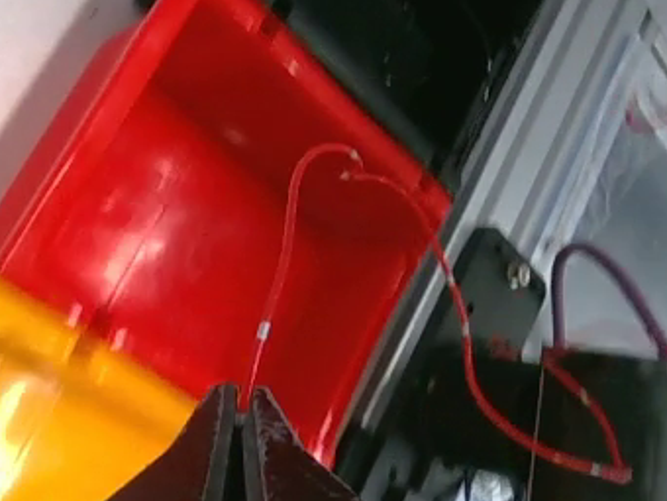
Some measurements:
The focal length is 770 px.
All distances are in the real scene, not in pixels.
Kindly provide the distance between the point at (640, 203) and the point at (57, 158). 17.7 inches
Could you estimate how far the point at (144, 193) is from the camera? Somewhere near 12.2 inches.
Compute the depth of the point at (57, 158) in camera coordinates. Somewhere near 8.6 inches.
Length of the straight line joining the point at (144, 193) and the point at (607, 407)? My estimate is 8.1 inches.
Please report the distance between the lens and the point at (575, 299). Somewhere near 20.3 inches.
